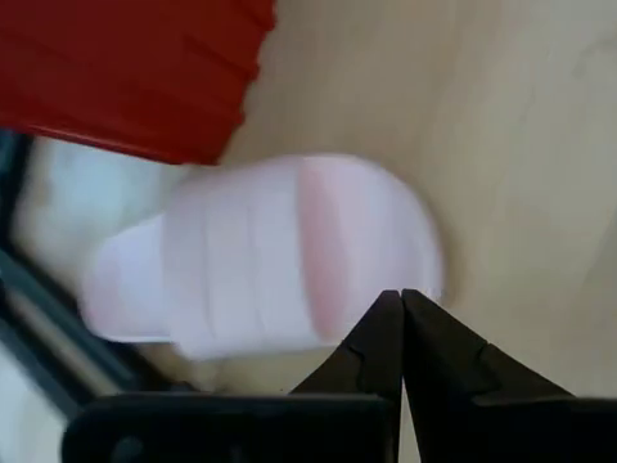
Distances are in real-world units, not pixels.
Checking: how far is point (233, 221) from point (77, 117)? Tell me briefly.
Point (233, 221) and point (77, 117) sit about 0.089 m from each other.
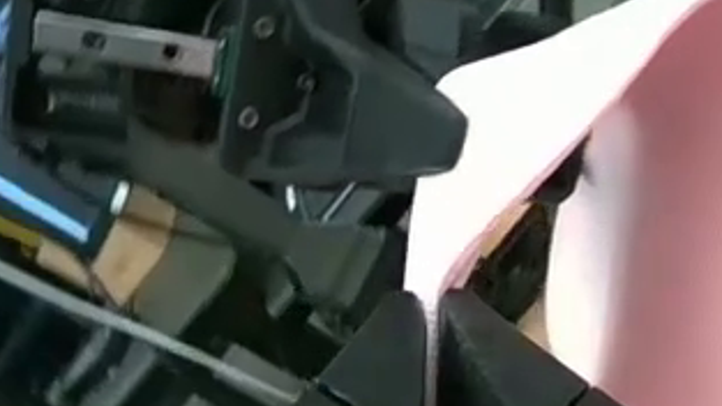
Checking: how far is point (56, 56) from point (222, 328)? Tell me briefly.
Point (56, 56) and point (222, 328) sit about 0.786 m from each other.
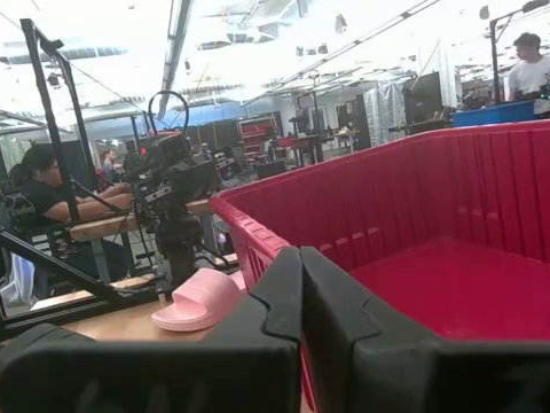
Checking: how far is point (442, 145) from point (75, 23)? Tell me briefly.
Point (442, 145) and point (75, 23) sit about 6.068 m from each other.
